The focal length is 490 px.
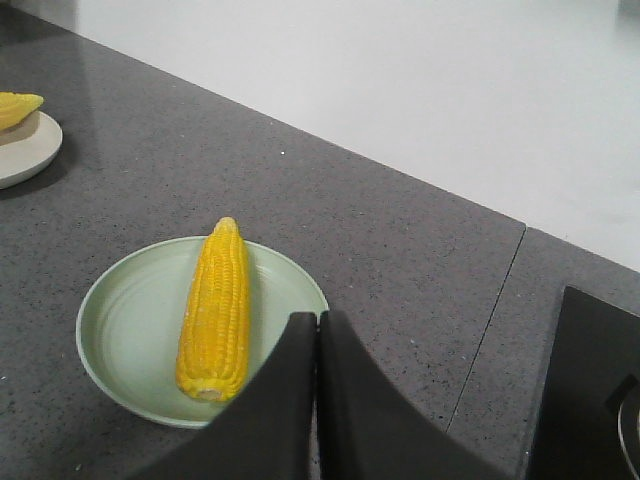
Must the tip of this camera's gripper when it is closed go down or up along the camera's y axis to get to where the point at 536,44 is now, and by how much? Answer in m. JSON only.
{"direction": "up", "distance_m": 0.228}

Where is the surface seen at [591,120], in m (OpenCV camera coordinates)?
(0.305, -0.114, 0.572)

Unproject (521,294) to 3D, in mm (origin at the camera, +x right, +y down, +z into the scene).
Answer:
(214, 80, 538)

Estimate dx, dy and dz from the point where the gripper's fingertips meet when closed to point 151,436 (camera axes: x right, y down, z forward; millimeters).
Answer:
(-115, 116, 215)

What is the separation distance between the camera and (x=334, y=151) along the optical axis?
0.727m

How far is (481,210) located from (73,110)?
56.8 cm

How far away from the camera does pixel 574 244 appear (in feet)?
2.099

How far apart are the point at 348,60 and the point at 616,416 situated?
0.509 metres

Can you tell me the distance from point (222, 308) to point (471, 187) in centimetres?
42.5

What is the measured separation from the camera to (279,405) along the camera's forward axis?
76 mm

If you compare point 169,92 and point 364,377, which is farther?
point 169,92

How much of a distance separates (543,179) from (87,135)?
577 mm

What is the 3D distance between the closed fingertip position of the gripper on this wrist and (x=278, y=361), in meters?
0.031

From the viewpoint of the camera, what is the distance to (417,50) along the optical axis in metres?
0.630

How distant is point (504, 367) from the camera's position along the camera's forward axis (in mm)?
448

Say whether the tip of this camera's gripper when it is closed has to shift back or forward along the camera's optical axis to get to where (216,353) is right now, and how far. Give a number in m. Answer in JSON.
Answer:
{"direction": "forward", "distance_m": 0.222}

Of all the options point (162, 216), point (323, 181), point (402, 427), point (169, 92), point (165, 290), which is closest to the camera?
point (402, 427)

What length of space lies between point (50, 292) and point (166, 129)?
32.6 centimetres

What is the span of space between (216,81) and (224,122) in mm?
110

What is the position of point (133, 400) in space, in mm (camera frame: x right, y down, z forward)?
(-129, 123, 339)

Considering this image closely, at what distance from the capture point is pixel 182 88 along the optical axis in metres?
0.806

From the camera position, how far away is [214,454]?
0.062m

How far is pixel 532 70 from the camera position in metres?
0.578

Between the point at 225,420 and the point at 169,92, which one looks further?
the point at 169,92

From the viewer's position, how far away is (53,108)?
26.50 inches

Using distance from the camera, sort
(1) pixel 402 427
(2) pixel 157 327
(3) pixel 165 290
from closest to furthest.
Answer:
(1) pixel 402 427 → (2) pixel 157 327 → (3) pixel 165 290

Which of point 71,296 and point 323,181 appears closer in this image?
point 71,296
